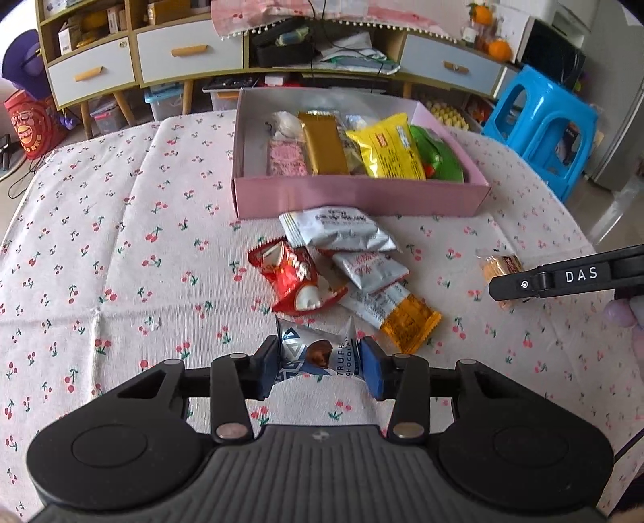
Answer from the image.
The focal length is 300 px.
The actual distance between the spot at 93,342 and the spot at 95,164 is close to 25.0 cm.
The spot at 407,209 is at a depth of 27.3 cm.
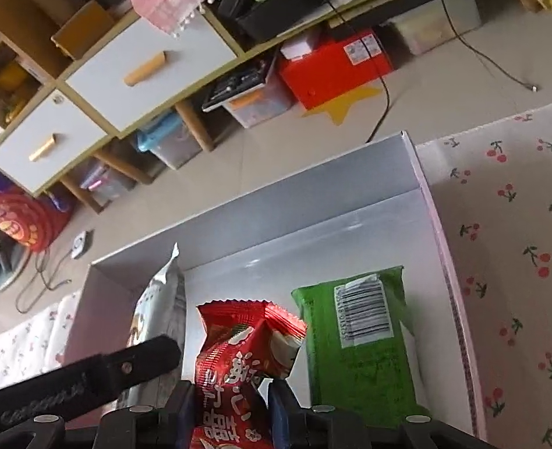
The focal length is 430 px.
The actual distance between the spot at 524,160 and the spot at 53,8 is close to 104.7 cm.
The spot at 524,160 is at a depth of 22.4 cm.
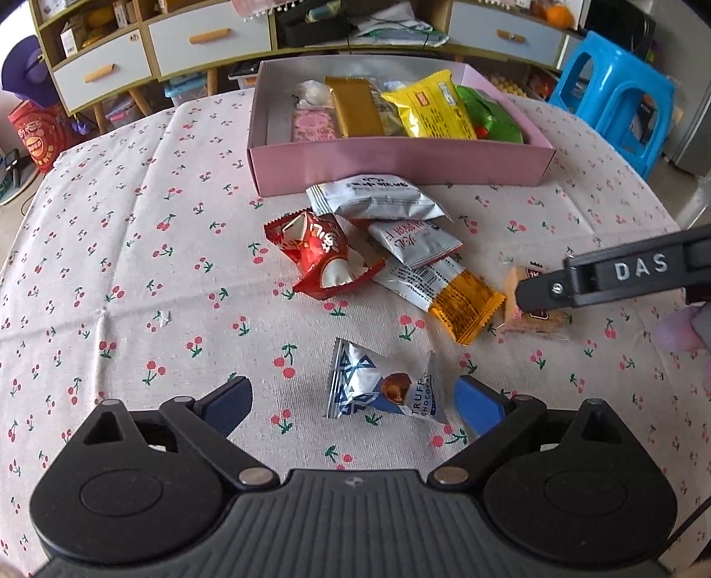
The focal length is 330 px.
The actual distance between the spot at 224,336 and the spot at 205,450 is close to 11.8 cm.
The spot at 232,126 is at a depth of 28.8 cm.
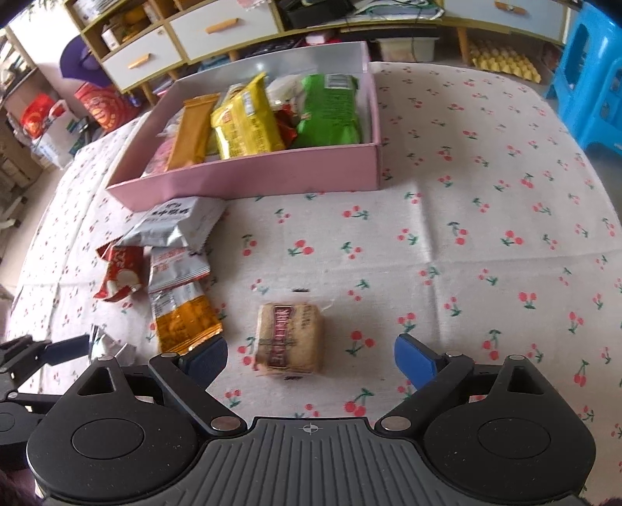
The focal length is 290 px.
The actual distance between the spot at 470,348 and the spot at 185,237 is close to 19.9 cm.
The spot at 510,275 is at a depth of 15.7 cm.
